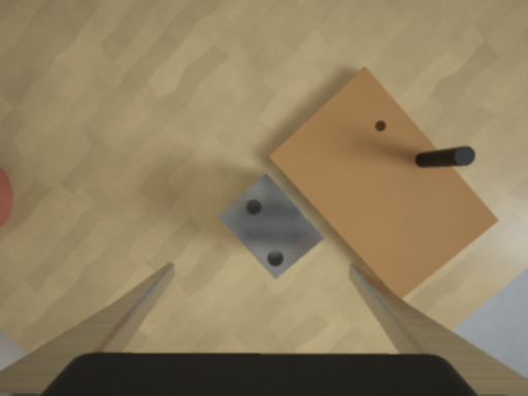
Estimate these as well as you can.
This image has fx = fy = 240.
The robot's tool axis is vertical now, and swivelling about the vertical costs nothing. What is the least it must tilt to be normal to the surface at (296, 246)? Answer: around 0 deg
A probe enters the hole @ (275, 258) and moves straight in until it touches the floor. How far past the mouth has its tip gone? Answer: around 1.4 centimetres
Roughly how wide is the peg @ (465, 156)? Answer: around 1.5 centimetres
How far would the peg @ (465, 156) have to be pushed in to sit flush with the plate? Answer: around 5.1 centimetres
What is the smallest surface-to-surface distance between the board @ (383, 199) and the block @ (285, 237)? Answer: around 1.1 centimetres
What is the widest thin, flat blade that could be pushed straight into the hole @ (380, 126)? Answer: around 1.0 centimetres
